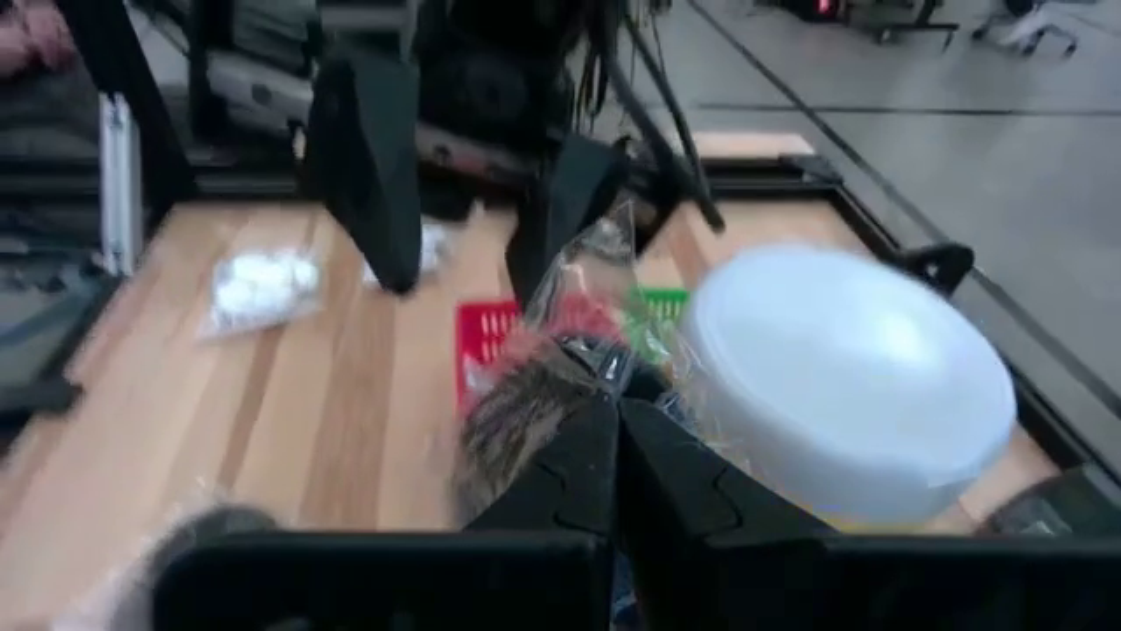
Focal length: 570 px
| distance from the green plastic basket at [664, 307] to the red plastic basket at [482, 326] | 0.143 m |
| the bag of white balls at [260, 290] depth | 0.462 m |
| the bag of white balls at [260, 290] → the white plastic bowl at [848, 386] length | 0.444 m |
